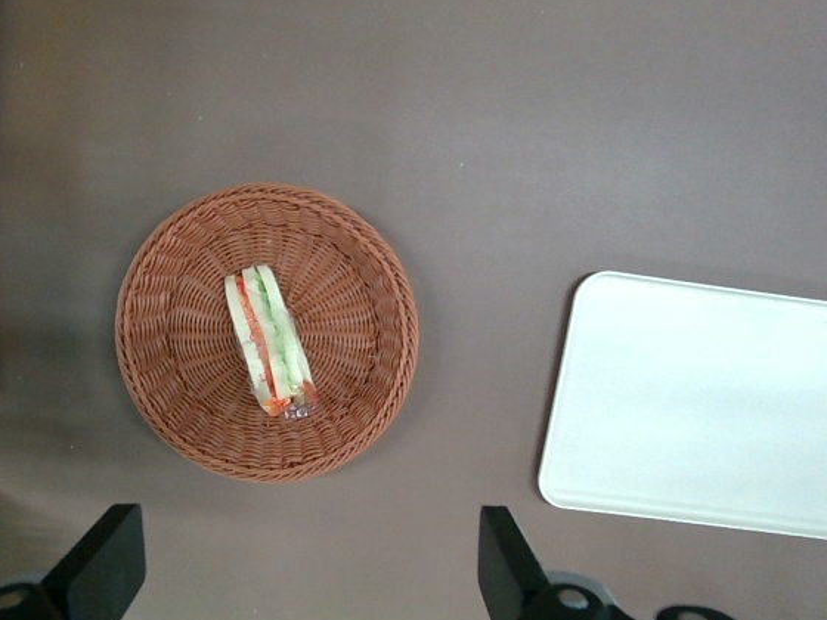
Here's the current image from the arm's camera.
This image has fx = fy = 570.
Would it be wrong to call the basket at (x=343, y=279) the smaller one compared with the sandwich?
yes
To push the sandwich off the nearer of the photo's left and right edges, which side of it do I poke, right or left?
right
